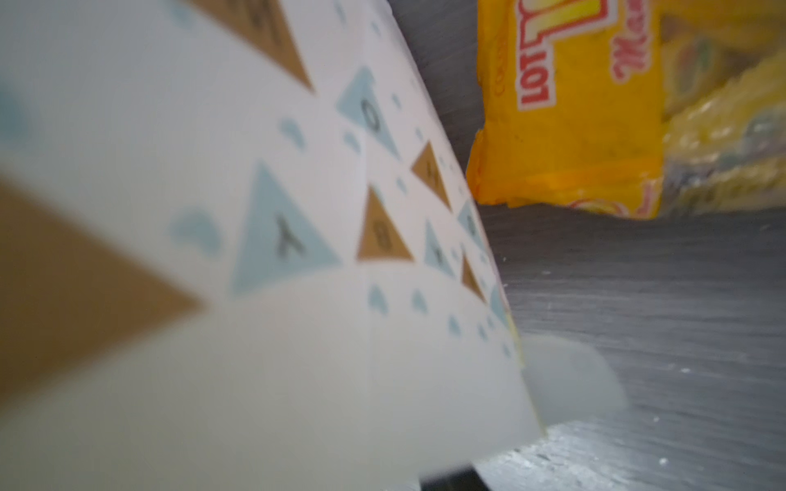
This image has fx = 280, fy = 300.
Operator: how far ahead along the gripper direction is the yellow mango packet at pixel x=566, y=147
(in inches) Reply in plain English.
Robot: The axial distance from the jaws to the yellow mango packet at pixel x=566, y=147 is 1.9 inches.
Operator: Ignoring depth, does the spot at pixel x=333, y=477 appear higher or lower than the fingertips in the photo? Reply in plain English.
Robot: In the photo, the spot at pixel x=333, y=477 appears lower than the fingertips.
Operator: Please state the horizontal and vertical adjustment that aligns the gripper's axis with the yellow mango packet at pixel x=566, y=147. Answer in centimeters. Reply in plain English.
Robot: To line the gripper up with the yellow mango packet at pixel x=566, y=147 in its own frame, it should move 7.5 centimeters right and 7.2 centimeters up.
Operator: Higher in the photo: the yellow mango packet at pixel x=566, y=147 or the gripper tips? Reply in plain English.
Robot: The yellow mango packet at pixel x=566, y=147 is higher in the photo.
